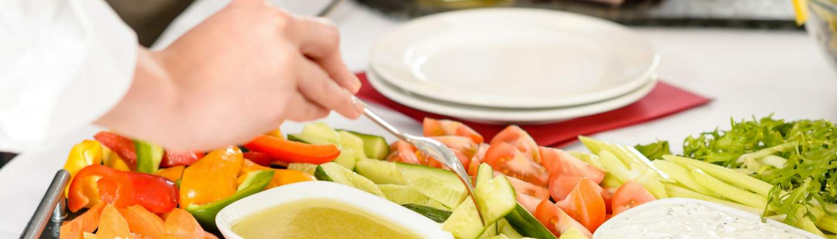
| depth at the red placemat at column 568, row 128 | 110.6 cm |
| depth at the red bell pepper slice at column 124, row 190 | 86.7 cm |
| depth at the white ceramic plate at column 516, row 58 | 127.8 cm |
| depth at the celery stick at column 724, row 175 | 91.6 cm |
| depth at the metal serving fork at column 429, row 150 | 83.3 cm |
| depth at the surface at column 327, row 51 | 71.2 cm |
